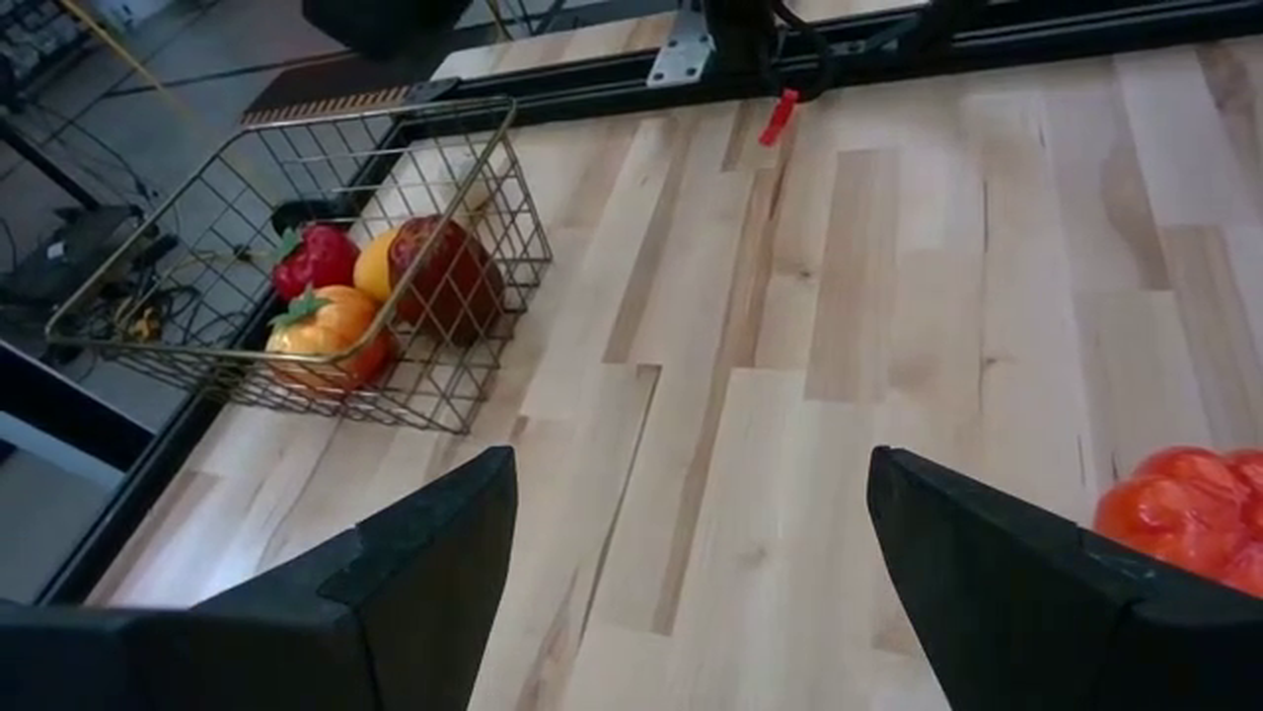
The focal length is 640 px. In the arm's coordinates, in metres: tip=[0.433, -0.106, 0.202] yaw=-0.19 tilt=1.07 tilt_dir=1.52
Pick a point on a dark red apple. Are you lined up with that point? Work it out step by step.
Dark red apple: pixel (445, 275)
Spot straight below the gripper: below the image
Error right in the image ≈ -0.173 m
Error up in the image ≈ 0.249 m
Image right, in the arm's axes = (cos(yaw), sin(yaw)) = (cos(-0.19), sin(-0.19)) = (0.982, -0.189)
Image up, in the arm's axes = (-sin(yaw), cos(yaw)) = (0.189, 0.982)
Move = error right × image right + error up × image up = -0.173 × (0.982, -0.189) + 0.249 × (0.189, 0.982) = (-0.123, 0.277) m
New position = tip + move = (0.433, -0.106) + (-0.123, 0.277) = (0.310, 0.171) m
Distance to move = √((-0.123)² + 0.277²) = 0.303 m
Lined up (within 0.02 m)? 0.303 ≥ 0.02, so no
